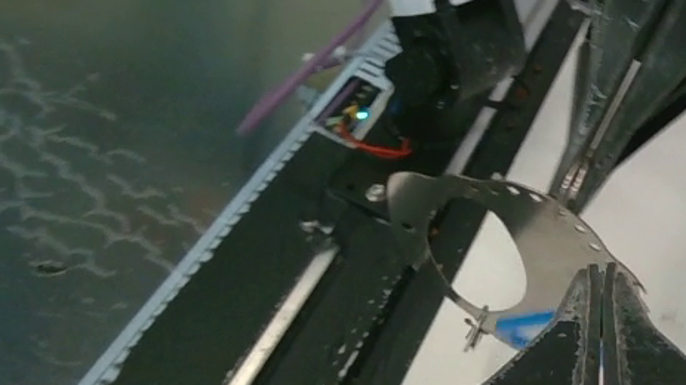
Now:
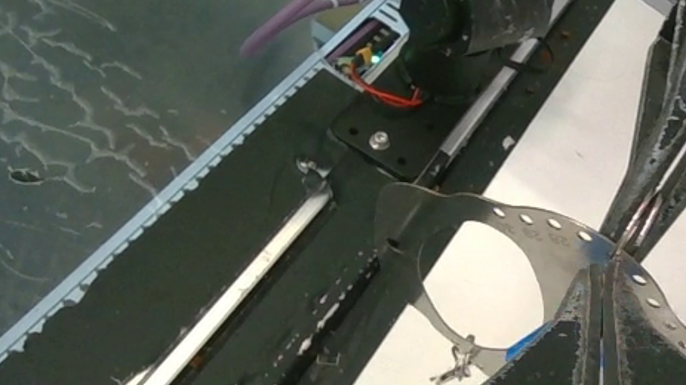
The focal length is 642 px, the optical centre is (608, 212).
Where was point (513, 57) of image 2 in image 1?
[491, 96]
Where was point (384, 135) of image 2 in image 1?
[380, 187]
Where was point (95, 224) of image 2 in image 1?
[120, 305]
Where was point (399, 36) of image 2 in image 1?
[381, 90]
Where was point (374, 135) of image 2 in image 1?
[370, 188]
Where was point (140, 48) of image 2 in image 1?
[139, 132]
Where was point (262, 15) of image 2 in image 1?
[251, 87]
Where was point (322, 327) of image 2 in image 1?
[344, 376]
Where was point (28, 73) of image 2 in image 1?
[39, 170]
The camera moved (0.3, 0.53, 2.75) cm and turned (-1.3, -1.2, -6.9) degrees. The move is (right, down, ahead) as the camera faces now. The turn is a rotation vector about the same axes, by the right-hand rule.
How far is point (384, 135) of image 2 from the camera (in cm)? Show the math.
Match in image 1: (380, 187)
Lens distortion: small
With the camera's turn undone = (380, 187) rotated by (1.3, 1.2, 6.9) degrees = (400, 146)
Shift in x = 400 − 384 = 16 px
Pixels from centre = 400 − 608 = -208 px
Depth = (focal length × move right − pixels from centre × move ahead) / shift = (642 × 0.3 − (-208) × 2.75) / 16 = (192.6 − (-572)) / 16 = 764.6 / 16 = 47.8 cm
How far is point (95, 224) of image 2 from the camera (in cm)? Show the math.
Match in image 1: (120, 305)
Lens distortion: too large to triangulate
Depth ≈ 36.8 cm
